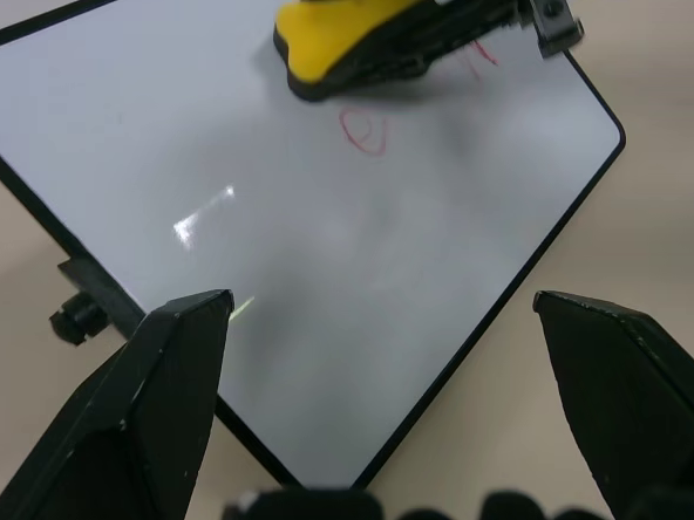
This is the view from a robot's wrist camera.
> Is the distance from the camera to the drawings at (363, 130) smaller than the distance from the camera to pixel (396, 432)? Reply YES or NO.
NO
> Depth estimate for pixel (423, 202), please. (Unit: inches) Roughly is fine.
8 inches
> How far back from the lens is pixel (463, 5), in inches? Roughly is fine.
6 inches
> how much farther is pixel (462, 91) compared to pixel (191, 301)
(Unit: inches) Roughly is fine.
5 inches
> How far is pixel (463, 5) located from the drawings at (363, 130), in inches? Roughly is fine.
2 inches
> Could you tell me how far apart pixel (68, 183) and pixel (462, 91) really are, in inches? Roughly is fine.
7 inches
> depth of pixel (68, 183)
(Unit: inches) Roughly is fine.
6 inches
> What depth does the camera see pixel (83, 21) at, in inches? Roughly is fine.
6 inches
